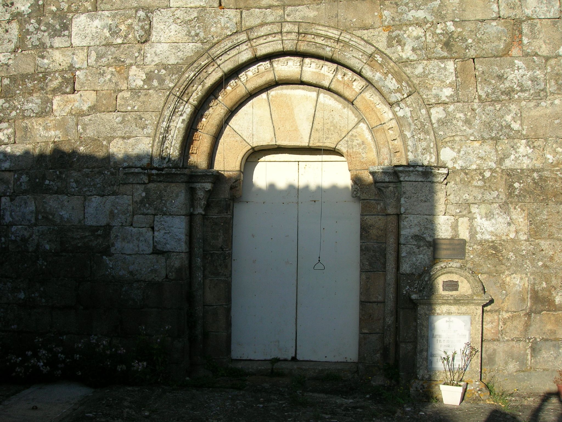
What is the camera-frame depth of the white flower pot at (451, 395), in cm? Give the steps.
Edge pixels: (439, 386), (466, 386)
Real size parallel to the image plane ≈ 21.3 cm
Size in the image = 466 - 439 = 27 px
Focal length ≈ 490 px
Depth = focal length * real size / size in the image = 490 * 21.3 / 27 = 386.6 cm
